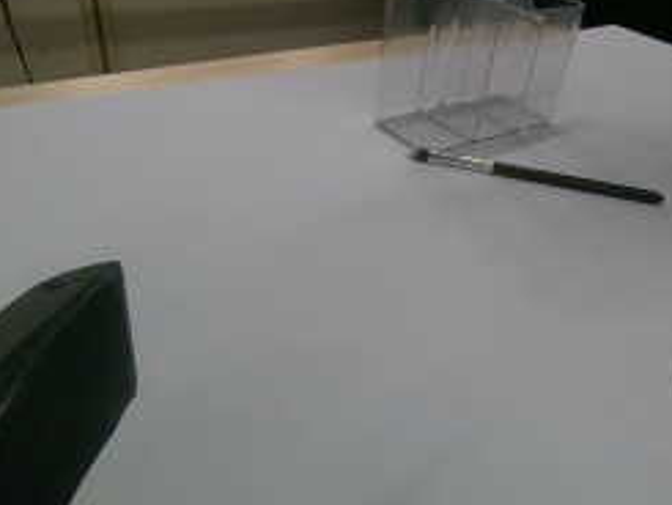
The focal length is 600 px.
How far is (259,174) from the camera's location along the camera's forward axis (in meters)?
0.34

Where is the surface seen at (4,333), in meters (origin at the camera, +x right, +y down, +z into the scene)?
(-0.038, 0.009, 0.069)

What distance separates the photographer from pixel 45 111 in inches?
15.42

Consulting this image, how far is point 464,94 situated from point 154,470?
27.6 centimetres

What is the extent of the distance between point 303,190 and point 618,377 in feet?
0.60

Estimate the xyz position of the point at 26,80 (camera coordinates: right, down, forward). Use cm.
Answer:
(-70.7, -39.2, 136.8)

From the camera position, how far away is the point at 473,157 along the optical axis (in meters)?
0.36

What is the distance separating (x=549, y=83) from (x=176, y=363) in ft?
1.04

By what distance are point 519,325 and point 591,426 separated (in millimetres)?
54

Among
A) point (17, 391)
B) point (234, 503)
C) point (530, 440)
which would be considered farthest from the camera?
point (530, 440)

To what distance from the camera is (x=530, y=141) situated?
406mm

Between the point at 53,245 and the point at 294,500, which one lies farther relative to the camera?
the point at 53,245

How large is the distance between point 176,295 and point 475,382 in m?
0.13

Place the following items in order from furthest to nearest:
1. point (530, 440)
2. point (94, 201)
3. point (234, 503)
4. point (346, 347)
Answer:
point (94, 201) → point (346, 347) → point (530, 440) → point (234, 503)

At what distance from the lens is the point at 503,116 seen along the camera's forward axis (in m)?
0.40

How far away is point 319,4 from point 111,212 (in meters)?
1.56

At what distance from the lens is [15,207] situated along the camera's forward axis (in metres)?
0.30

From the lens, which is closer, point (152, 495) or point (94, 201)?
point (152, 495)

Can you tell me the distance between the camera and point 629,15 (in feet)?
3.54

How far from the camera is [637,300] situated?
27.3 cm

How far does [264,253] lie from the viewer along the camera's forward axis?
283 mm

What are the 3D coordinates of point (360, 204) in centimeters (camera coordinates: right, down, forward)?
(1.4, -2.6, 32.6)

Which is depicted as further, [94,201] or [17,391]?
[94,201]
